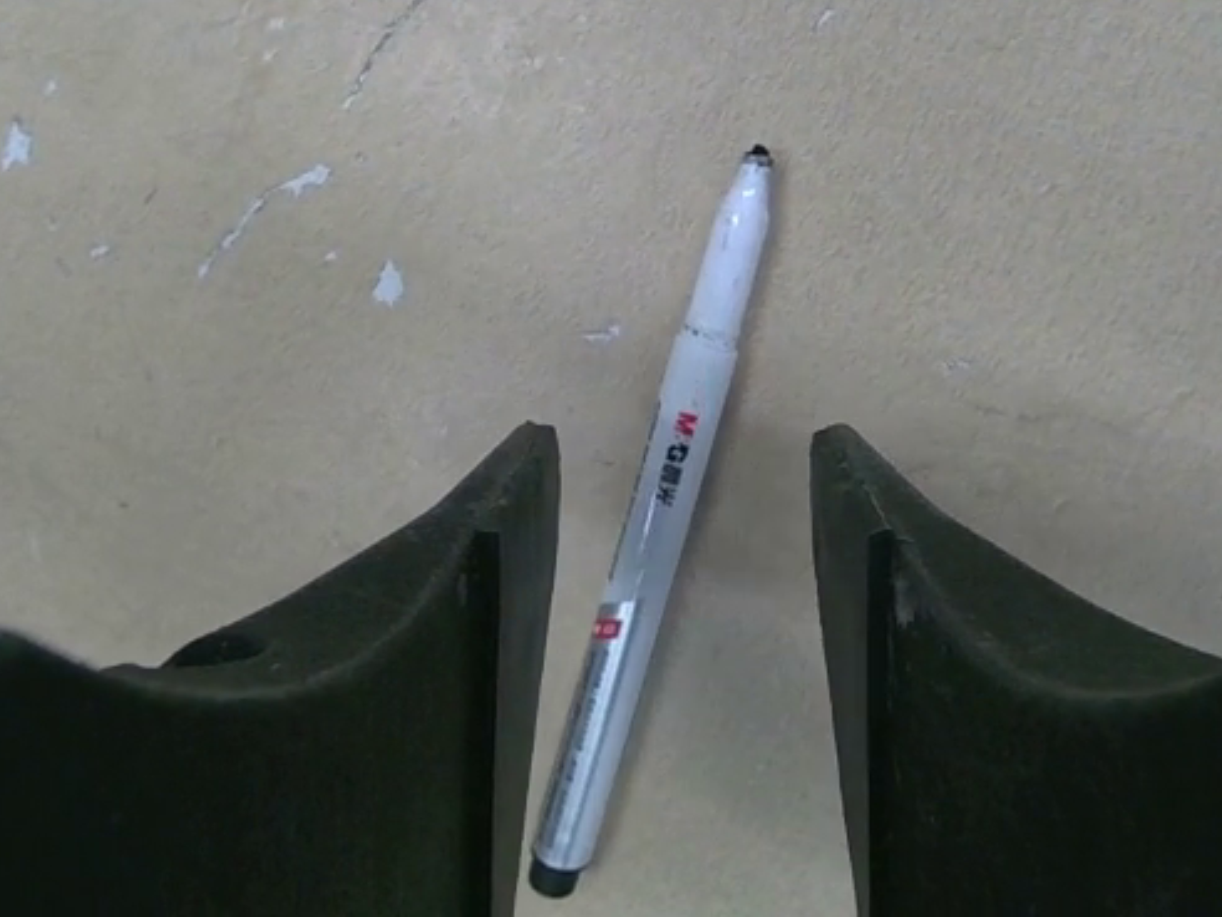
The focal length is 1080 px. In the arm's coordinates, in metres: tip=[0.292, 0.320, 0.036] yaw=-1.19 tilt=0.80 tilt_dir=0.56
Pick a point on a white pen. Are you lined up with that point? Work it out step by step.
White pen: pixel (709, 344)
Going straight down, the gripper lands at: (701, 429)
Gap right in the image: about 0.001 m
Gap up in the image: about 0.014 m
Image right, in the arm's axes = (cos(yaw), sin(yaw)) = (cos(-1.19), sin(-1.19)) = (0.372, -0.928)
Image up, in the arm's axes = (-sin(yaw), cos(yaw)) = (0.928, 0.372)
Move = gap right * image right + gap up * image up = 0.001 * (0.372, -0.928) + 0.014 * (0.928, 0.372) = (0.013, 0.004) m
Goal = tip + move = (0.292, 0.320) + (0.013, 0.004) = (0.305, 0.324) m
Length of the move = sqrt(0.013^2 + 0.004^2) = 0.014 m
Lined up (within 0.02 m)? 0.014 < 0.02, so yes
